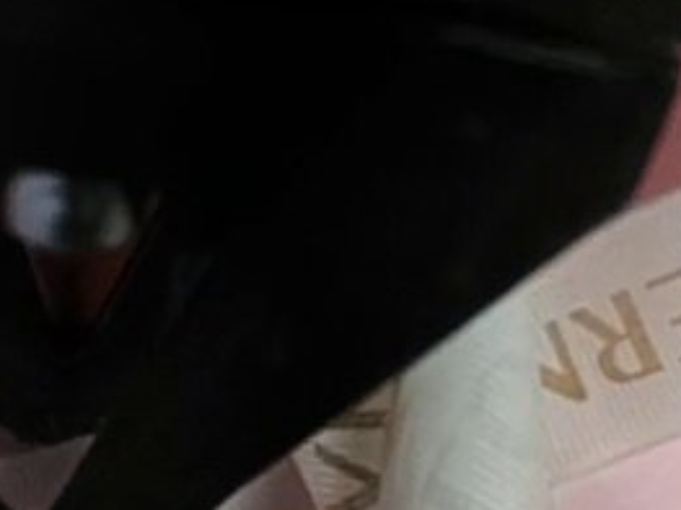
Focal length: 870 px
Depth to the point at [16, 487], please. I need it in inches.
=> 3.8 in
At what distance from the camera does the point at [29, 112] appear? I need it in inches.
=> 1.4 in
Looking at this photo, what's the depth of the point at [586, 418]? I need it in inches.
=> 3.3 in
